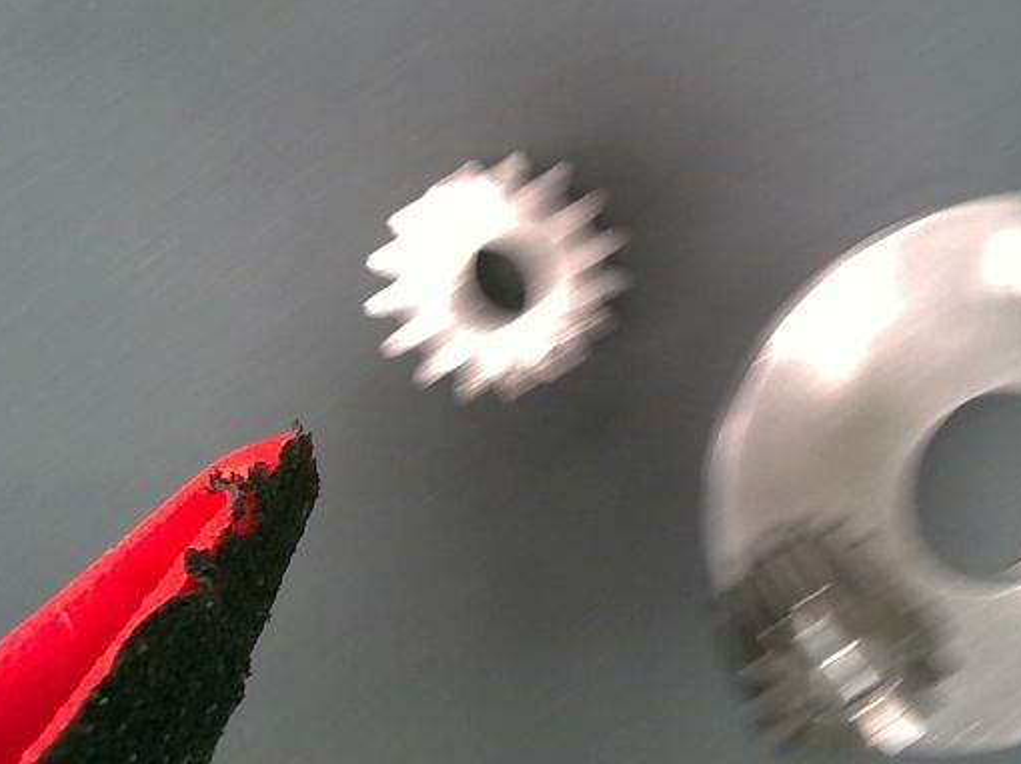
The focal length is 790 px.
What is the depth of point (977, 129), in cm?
17.7
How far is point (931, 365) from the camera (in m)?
0.18
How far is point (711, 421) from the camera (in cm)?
17.9
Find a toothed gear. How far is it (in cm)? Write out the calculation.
Position in the image: (479, 213)
Opposite edges: (384, 355), (597, 213)
Apparent span = √((597 − 384)² + (355 − 213)²) = 256 px
True span ≈ 5.4 cm
Distance from the camera = focal length × true span ÷ apparent span = 790 × 5.4 ÷ 256 = 16.7 cm
